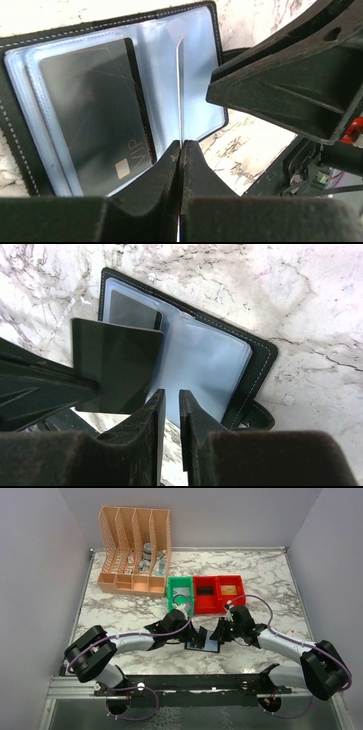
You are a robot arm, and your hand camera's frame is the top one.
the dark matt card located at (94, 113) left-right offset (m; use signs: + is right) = -0.049
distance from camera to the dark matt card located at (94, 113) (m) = 0.158
